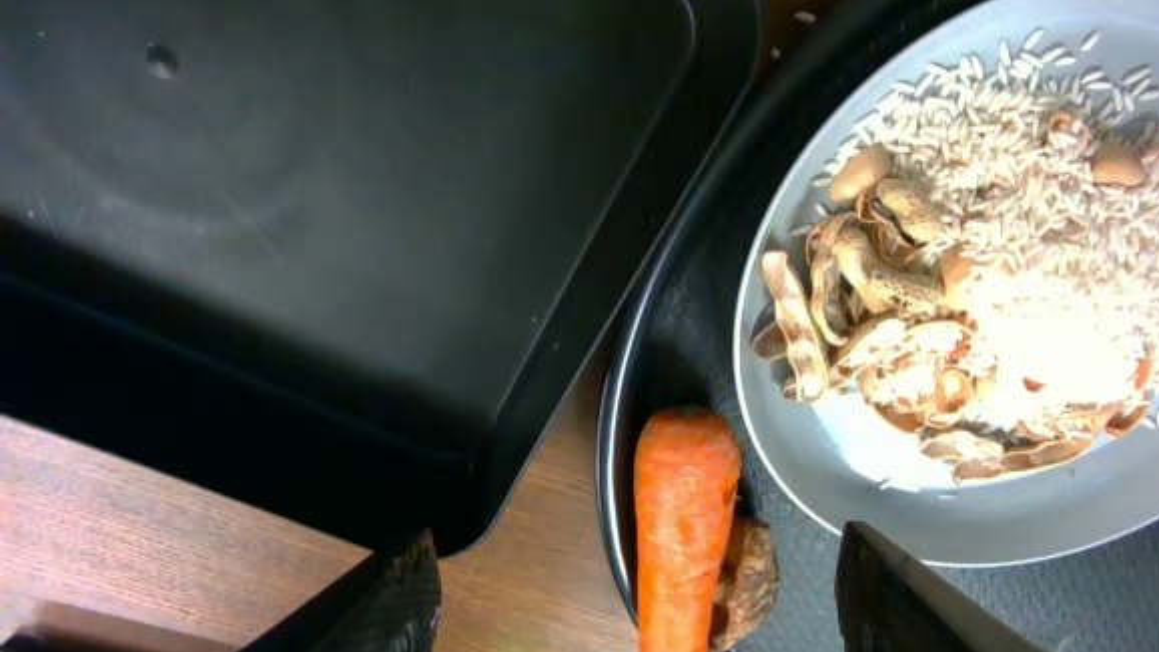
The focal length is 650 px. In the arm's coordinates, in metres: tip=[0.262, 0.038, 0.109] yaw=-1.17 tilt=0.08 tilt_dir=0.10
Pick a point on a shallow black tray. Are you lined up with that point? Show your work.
Shallow black tray: at (349, 163)
Going straight down, the gripper lands at: (632, 313)
Gap right in the picture ~ -0.081 m
Gap up in the picture ~ 0.041 m
Picture right, in the arm's axes = (cos(yaw), sin(yaw)) = (cos(-1.17), sin(-1.17)) = (0.390, -0.921)
Picture up, in the arm's axes = (-sin(yaw), cos(yaw)) = (0.921, 0.390)
Move = gap right * picture right + gap up * picture up = -0.081 * (0.390, -0.921) + 0.041 * (0.921, 0.390) = (0.006, 0.091) m
New position = tip + move = (0.262, 0.038) + (0.006, 0.091) = (0.268, 0.129) m
Distance to move = sqrt(0.006**2 + 0.091**2) = 0.091 m
Lined up (within 0.02 m)? 0.091 >= 0.02, so no
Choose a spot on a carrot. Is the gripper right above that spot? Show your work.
Carrot: at (688, 450)
Going straight down, the gripper lands at: (632, 313)
Gap right in the picture ~ 0.017 m
Gap up in the picture ~ -0.039 m
Picture right, in the arm's axes = (cos(yaw), sin(yaw)) = (cos(-1.17), sin(-1.17)) = (0.390, -0.921)
Picture up, in the arm's axes = (-sin(yaw), cos(yaw)) = (0.921, 0.390)
Move = gap right * picture right + gap up * picture up = 0.017 * (0.390, -0.921) + (-0.039) * (0.921, 0.390) = (-0.029, -0.031) m
New position = tip + move = (0.262, 0.038) + (-0.029, -0.031) = (0.233, 0.007) m
Distance to move = sqrt((-0.029)**2 + (-0.031)**2) = 0.042 m
Lined up (within 0.02 m)? 0.042 >= 0.02, so no
